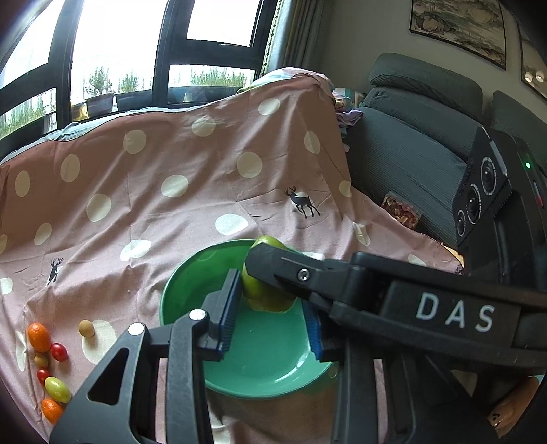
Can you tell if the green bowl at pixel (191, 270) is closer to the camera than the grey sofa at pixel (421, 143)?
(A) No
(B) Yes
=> B
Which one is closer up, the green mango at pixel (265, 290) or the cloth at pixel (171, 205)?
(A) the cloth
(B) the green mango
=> B
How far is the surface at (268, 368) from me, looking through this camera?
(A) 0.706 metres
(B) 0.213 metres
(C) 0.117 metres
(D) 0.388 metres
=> B
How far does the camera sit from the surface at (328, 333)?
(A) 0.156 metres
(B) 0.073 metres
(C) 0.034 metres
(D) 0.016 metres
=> B
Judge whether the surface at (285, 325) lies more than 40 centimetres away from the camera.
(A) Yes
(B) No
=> B
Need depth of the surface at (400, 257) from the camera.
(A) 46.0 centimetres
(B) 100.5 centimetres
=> A
